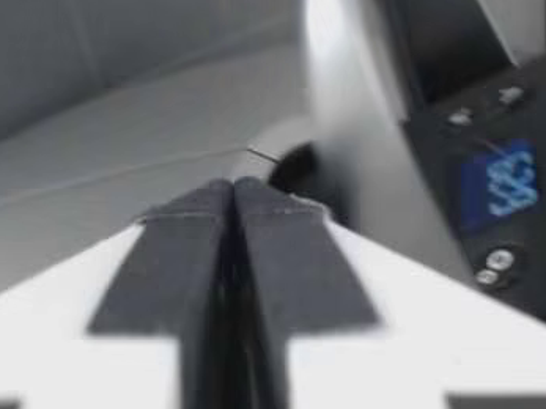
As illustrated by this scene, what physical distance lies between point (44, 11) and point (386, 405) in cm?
26.6

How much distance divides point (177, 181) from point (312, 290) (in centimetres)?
17.6

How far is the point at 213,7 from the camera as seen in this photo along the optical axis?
1.105 ft

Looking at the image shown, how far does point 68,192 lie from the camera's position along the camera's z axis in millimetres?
265

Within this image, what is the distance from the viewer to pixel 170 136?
27.7cm

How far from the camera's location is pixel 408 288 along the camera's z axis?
80 millimetres

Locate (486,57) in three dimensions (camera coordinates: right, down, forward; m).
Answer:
(0.049, -0.034, 0.230)

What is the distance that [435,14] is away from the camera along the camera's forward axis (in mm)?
223

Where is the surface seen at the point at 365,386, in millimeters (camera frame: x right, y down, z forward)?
(6, 11, 64)

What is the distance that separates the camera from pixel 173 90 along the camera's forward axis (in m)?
0.31

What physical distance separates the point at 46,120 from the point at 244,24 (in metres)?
0.08

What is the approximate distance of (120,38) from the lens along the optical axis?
1.065 feet

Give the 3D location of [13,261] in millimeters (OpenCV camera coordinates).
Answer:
(-64, 14, 247)

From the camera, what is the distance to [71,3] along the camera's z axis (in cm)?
30.9

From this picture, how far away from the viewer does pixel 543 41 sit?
1.394ft

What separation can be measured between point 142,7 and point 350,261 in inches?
9.88

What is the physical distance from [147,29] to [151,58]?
11 mm
